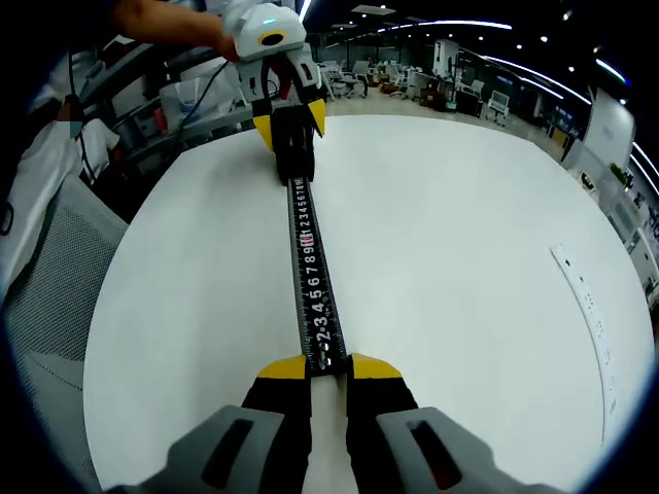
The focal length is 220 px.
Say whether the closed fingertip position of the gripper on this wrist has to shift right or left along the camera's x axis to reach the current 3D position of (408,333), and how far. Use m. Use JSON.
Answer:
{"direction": "right", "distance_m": 0.047}

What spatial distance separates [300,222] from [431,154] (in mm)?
261

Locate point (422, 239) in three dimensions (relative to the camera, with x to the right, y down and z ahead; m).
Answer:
(0.082, -0.013, 0.189)

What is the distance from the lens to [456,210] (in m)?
0.21

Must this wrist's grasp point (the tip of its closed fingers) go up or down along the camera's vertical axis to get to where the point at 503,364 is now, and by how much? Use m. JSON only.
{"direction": "down", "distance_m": 0.022}

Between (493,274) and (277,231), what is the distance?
0.681 feet

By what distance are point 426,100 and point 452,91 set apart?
67.7cm

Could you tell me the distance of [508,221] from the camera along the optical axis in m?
0.20

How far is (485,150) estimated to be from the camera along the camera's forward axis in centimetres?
34.4

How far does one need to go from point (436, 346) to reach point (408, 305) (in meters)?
0.04

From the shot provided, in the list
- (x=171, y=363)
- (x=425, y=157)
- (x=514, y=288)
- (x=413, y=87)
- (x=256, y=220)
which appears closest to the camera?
(x=171, y=363)

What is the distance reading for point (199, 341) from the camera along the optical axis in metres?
0.13

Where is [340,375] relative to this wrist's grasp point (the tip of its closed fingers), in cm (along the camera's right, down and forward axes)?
(0.0, 1.2, -0.8)

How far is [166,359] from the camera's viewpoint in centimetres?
12.0

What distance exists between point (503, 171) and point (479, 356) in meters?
0.35

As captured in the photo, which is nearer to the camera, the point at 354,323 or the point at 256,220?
the point at 354,323

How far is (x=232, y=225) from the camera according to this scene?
8.21 inches

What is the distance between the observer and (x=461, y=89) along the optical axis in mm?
3137

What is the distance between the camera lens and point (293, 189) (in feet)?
0.70

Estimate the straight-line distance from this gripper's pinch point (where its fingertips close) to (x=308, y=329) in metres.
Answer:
0.03

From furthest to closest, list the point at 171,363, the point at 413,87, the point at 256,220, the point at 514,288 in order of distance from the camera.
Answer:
the point at 413,87
the point at 256,220
the point at 514,288
the point at 171,363

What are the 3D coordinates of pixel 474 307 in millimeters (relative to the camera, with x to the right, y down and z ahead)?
(111, 43, 144)

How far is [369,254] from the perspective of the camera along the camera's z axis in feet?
0.59

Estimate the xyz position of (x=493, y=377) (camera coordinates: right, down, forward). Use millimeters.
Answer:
(115, 89, 106)

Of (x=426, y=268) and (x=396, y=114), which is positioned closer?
(x=426, y=268)

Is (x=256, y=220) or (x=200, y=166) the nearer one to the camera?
(x=256, y=220)
